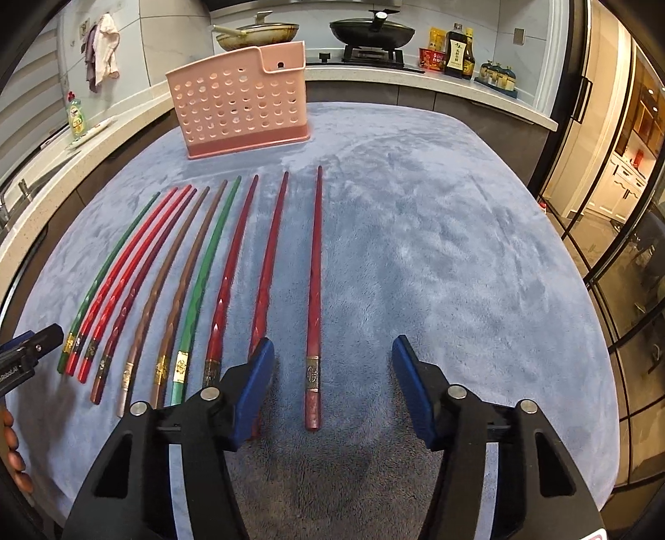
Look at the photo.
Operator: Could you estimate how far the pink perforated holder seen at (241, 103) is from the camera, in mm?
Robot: 256 millimeters.
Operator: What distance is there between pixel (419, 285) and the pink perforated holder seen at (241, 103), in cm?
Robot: I'd say 30 centimeters.
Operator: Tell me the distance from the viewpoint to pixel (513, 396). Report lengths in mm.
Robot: I'd estimate 114 millimeters.
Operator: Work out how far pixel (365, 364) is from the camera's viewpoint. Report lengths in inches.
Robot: That's 5 inches.
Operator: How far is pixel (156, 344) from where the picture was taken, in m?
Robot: About 0.14 meters from the camera.
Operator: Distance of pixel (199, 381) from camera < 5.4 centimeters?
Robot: No.
